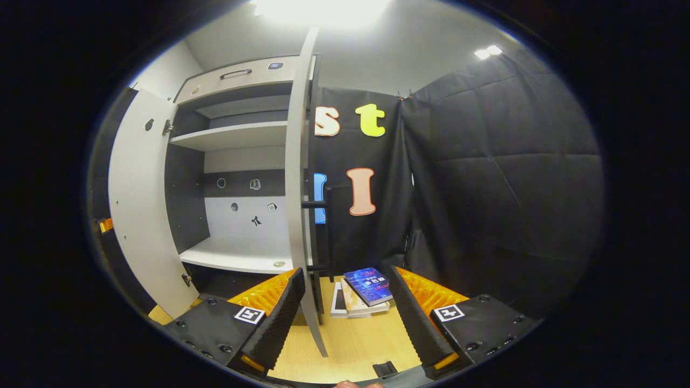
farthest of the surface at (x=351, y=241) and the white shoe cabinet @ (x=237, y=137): surface at (x=351, y=241)
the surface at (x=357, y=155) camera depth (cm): 101
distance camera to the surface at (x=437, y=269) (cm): 78
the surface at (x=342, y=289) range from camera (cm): 72
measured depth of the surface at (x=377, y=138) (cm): 104
